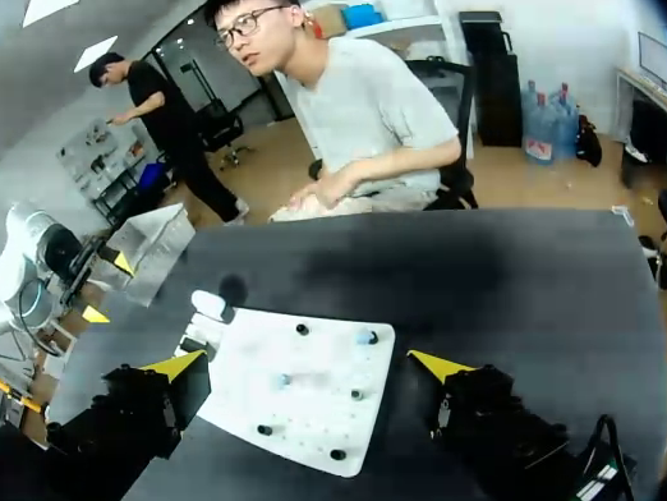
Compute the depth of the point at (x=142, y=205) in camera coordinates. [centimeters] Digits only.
288.3
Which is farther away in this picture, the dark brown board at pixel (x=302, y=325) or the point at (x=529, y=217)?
dark brown board not found
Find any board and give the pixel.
(x=304, y=407)
